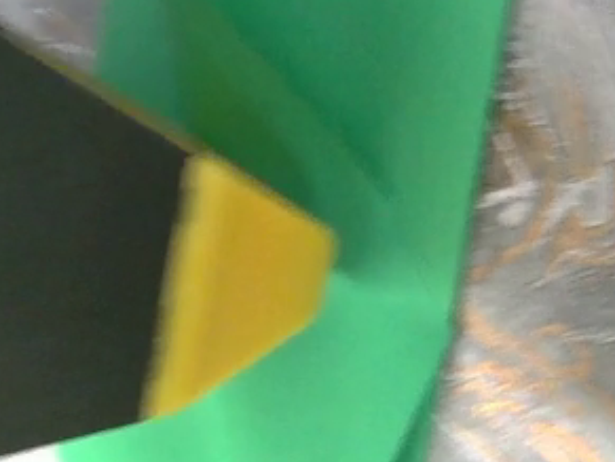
depth from camera for the spot at pixel <36, 131>
I need it in cm. 9 cm.
depth from camera for the spot at pixel <324, 195>
I need it in cm. 15 cm.
depth from camera for the spot at pixel <303, 142>
I need it in cm. 15 cm.
depth from camera for the spot at pixel <516, 13>
I need it in cm. 13 cm.
depth from camera for the spot at pixel <195, 184>
I need it in cm. 10 cm.
depth from camera for the spot at pixel <60, 448>
I need it in cm. 19 cm.
